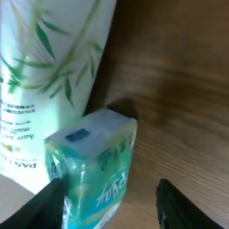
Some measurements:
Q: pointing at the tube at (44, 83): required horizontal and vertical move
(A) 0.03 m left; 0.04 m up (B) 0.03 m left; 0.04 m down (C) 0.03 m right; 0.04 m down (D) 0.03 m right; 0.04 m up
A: A
